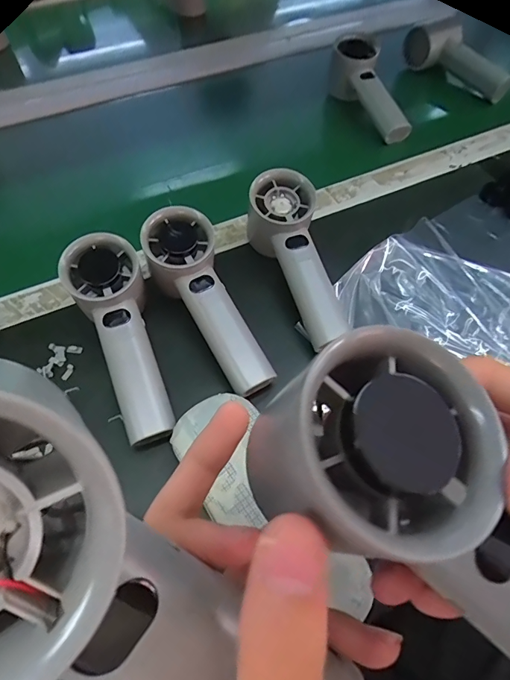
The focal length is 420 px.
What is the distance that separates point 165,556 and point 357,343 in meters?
0.07

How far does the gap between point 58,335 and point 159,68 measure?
0.98 metres

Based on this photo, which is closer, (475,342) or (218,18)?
(475,342)

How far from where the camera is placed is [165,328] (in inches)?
14.36

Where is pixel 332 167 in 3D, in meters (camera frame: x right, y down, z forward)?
(0.130, -0.289, 0.695)

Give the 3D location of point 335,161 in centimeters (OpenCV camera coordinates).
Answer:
(13.0, -29.0, 67.4)

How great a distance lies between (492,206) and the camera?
419 millimetres

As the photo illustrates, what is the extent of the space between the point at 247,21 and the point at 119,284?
45.22 inches

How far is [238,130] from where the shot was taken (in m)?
1.18

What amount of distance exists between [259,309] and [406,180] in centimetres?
22.3

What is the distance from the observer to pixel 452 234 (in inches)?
15.69

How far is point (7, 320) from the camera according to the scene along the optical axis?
0.35 metres

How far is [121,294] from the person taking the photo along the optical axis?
1.025ft

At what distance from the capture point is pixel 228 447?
0.15 metres

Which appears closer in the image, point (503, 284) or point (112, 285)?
point (112, 285)

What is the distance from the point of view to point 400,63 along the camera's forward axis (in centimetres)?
60.4

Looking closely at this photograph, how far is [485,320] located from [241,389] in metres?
0.22

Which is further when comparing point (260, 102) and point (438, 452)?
point (260, 102)

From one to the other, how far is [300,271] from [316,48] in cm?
43.5

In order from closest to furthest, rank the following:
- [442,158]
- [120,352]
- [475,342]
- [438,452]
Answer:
[438,452]
[120,352]
[475,342]
[442,158]

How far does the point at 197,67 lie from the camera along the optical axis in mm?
971

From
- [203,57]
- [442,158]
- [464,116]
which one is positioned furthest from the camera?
[203,57]

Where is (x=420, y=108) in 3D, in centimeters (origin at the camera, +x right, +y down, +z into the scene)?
(24.4, -34.2, 61.3)
